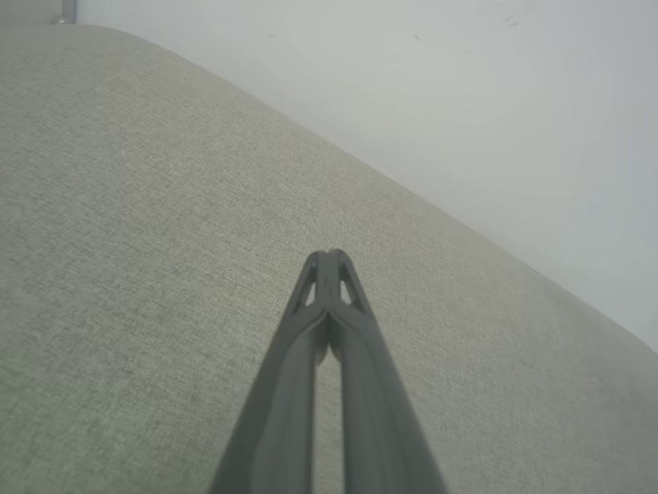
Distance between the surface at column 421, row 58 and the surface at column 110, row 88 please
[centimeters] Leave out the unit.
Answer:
44.9
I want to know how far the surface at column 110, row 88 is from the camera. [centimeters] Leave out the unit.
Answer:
29.7
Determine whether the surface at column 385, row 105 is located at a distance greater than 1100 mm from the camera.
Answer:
No.
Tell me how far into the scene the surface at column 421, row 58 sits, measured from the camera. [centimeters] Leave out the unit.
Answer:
53.0
